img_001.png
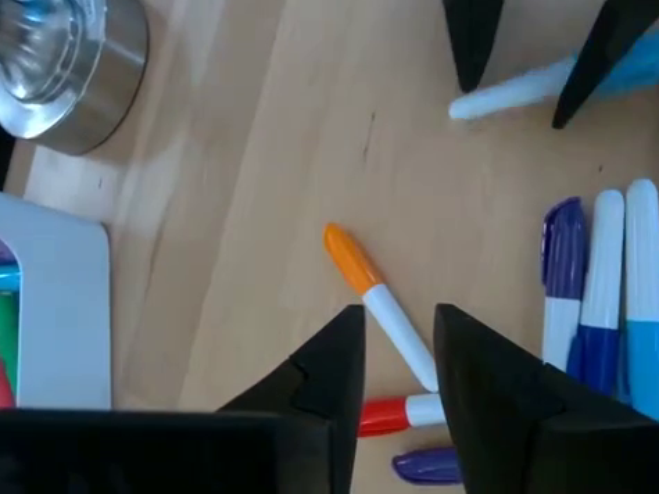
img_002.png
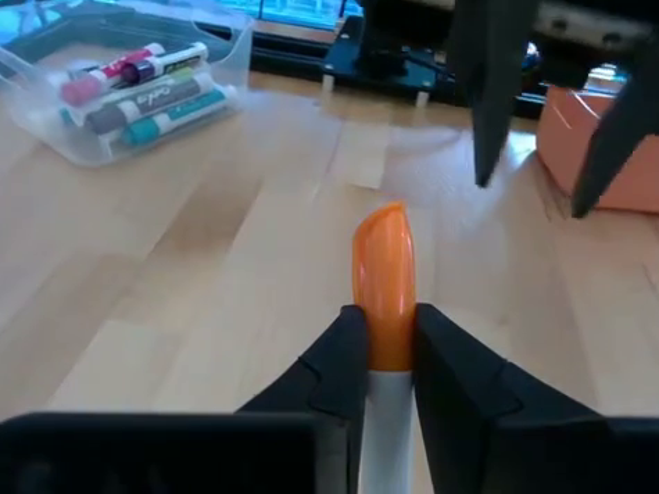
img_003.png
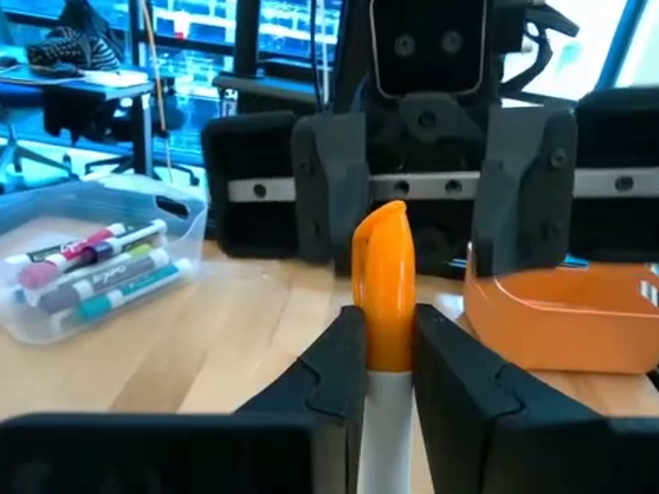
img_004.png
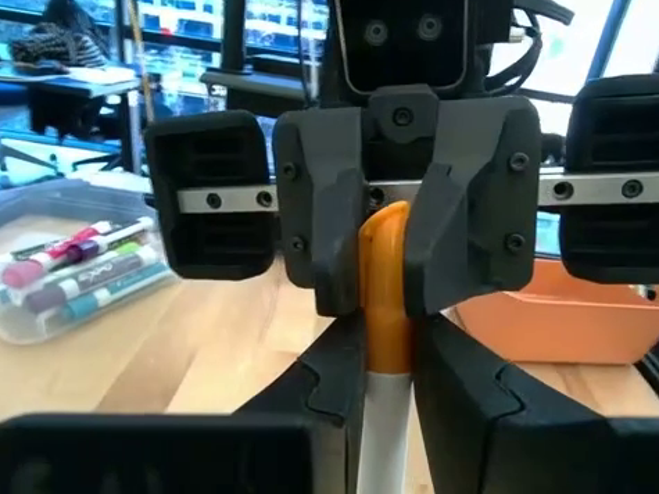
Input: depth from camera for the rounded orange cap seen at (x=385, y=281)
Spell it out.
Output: Ten centimetres
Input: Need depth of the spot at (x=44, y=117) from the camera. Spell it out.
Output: Two hundred forty-two centimetres
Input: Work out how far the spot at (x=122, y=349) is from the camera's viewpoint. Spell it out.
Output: Thirty-eight centimetres
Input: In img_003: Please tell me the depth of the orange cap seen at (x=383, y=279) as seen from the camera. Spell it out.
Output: Ten centimetres
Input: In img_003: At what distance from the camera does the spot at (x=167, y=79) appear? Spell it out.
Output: Two hundred one centimetres
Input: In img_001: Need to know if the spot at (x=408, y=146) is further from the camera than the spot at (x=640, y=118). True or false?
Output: True
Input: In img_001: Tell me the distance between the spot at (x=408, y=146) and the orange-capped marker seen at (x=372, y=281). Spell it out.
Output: Six centimetres
